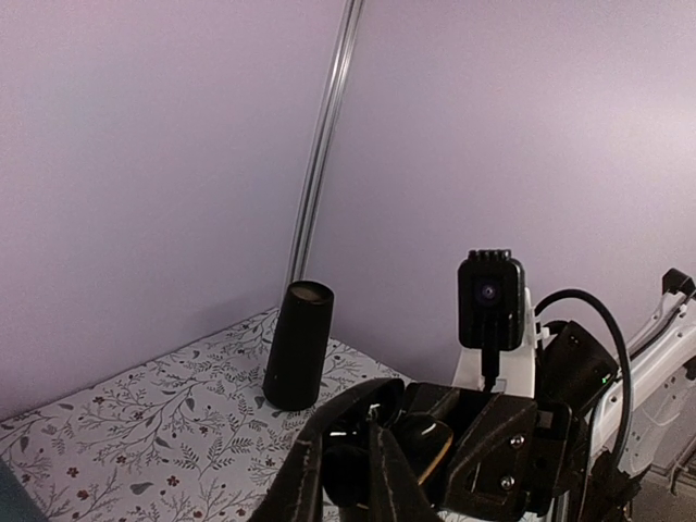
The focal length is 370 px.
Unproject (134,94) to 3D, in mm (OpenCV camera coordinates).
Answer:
(-287, -221, 419)

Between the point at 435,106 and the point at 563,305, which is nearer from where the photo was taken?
the point at 563,305

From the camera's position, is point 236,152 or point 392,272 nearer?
point 236,152

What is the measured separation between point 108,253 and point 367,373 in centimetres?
53.0

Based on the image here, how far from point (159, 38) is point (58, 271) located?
0.351m

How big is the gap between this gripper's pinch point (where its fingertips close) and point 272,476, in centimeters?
45.0

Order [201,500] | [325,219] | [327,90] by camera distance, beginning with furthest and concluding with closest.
1. [325,219]
2. [327,90]
3. [201,500]

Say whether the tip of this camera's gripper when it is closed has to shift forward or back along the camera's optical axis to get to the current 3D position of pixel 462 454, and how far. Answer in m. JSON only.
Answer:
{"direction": "forward", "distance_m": 0.023}

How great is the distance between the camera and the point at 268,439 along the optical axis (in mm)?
511

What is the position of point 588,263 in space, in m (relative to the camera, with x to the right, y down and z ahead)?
(0.440, 0.014, 0.570)

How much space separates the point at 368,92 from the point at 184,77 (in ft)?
1.323

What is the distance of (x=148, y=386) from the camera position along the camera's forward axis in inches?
21.24

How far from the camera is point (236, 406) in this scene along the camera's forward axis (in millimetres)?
563

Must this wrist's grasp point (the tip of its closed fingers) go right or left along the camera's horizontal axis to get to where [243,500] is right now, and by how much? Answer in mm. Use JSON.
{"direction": "left", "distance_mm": 132}

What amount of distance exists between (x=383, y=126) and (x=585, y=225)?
445 millimetres

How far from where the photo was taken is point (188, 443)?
462 millimetres

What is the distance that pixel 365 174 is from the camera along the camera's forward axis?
30.70 inches

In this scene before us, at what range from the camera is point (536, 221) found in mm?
611

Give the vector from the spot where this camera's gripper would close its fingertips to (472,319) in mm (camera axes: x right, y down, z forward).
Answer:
(69, -18, 96)

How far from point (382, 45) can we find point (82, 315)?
2.496ft

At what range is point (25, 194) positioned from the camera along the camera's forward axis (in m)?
0.335

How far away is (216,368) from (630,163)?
830 millimetres

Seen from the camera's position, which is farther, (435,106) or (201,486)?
(435,106)

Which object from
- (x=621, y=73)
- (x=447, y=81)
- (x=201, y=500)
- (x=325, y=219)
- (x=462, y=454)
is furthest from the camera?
(x=325, y=219)

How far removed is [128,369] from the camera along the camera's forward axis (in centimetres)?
56.1

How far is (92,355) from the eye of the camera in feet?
1.604

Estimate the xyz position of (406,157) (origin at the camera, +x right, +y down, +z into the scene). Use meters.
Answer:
(0.124, -0.199, 0.725)
